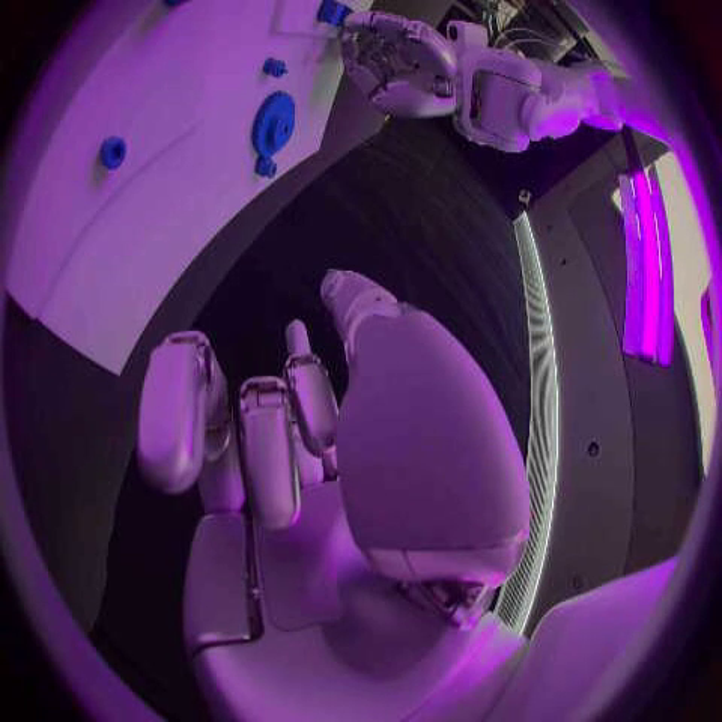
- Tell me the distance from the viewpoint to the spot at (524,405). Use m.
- ~1.036 m
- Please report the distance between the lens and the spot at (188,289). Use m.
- ~0.196 m
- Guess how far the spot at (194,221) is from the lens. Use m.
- ~0.146 m
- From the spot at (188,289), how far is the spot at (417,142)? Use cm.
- ~186.1 cm
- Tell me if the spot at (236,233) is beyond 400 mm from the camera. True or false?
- false
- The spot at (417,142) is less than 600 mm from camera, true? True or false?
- false
